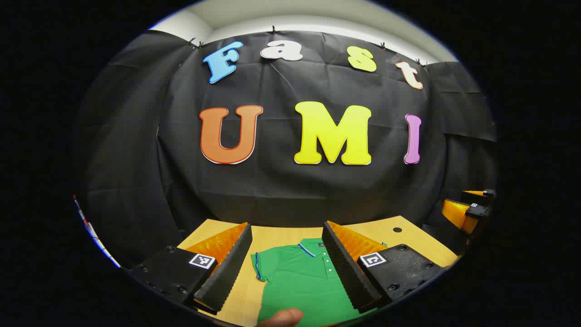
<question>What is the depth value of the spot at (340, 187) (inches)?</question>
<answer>About 23.4 in.</answer>
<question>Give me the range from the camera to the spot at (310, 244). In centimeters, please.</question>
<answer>About 47.6 cm.</answer>
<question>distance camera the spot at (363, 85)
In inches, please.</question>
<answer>About 22.2 in.</answer>
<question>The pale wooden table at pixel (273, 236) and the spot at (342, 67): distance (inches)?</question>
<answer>About 39.0 in.</answer>
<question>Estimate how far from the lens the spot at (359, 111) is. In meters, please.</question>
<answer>About 0.569 m.</answer>
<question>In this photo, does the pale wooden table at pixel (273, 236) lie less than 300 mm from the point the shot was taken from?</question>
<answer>No.</answer>
